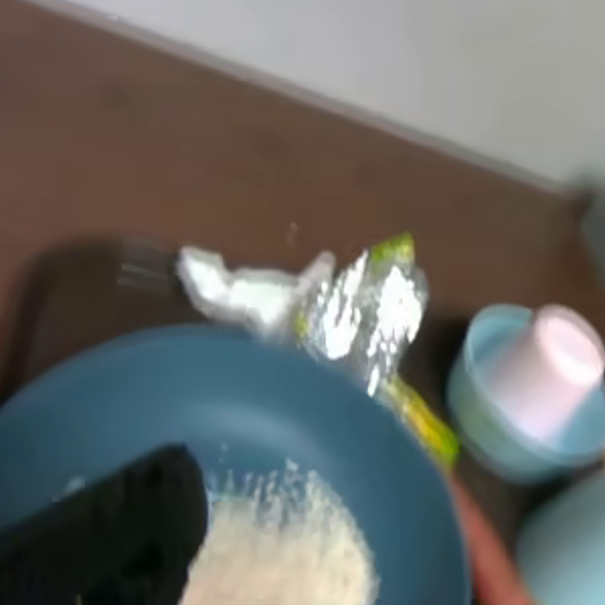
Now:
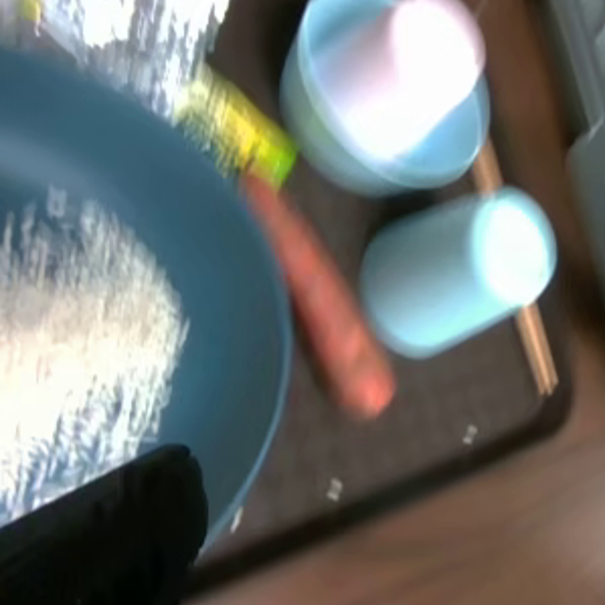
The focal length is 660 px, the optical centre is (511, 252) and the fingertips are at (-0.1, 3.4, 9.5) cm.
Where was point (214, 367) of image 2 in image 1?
out of view
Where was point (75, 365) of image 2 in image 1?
out of view
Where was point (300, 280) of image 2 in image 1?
[474, 542]
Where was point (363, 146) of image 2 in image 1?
[520, 430]
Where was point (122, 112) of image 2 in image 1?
[351, 396]
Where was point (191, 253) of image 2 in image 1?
[387, 514]
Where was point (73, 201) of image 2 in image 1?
[302, 471]
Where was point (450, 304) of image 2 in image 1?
[603, 565]
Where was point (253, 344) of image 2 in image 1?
[437, 590]
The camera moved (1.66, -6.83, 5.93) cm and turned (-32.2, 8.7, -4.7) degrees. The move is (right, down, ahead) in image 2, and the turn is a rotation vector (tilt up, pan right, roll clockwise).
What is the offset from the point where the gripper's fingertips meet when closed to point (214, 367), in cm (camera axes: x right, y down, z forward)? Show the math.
Same point in image 1: out of view, so can't triangulate
Estimated depth ≈ 26.8 cm
Right of the camera = (x - centre x) × depth / focal length = (214 - 511) × 26.8 / 660 = -12.1 cm
Down from the camera = (y - centre y) × depth / focal length = (367 - 252) × 26.8 / 660 = 4.7 cm
Offset = (right, down, depth) - fingertips = (-12.1, 4.7, 26.8) - (-0.1, 3.4, 9.5) = (-12.0, 1.3, 17.3) cm
If I closed now, would that point be between the fingertips? no
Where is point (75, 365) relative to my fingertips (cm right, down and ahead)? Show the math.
Same point in image 1: out of view, so can't triangulate
Estimated depth ≈ 24.6 cm
Right of the camera ≈ -16.5 cm
Down from the camera ≈ 4.2 cm
Offset = (right, down, depth) - fingertips = (-16.5, 4.2, 24.6) - (-0.1, 3.4, 9.5) = (-16.4, 0.8, 15.1) cm
If I closed now, would that point be between the fingertips? no
